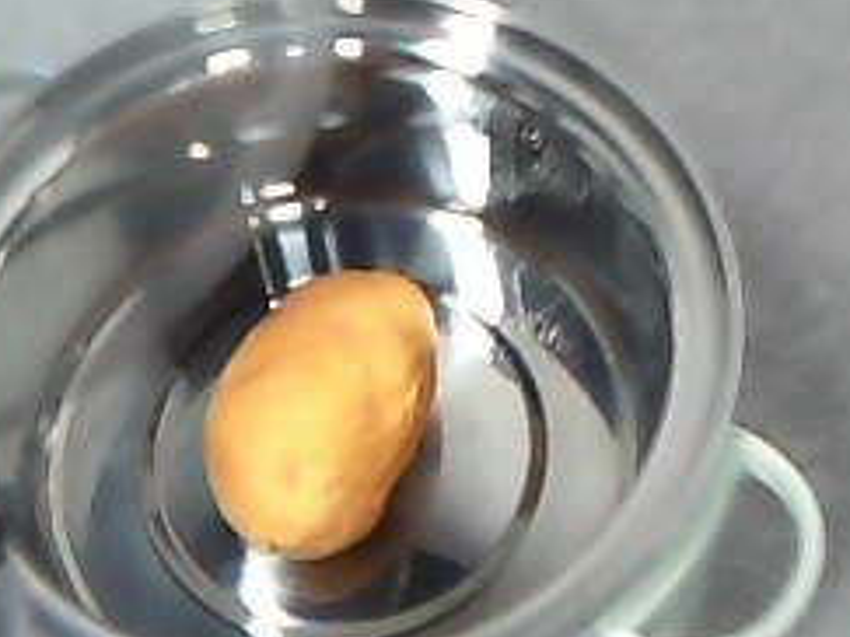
How long is the potato, as best you can tell, in cm? Use a full sentence. The length of the potato is about 9.3 cm.
Give me the width of the potato, please. Answer in cm. Use a full sentence. For the potato, the width is 6.3 cm.
Find the depth of the potato. Answer in cm. Use a full sentence. From the viewpoint of this photo, the potato is 46.0 cm away.
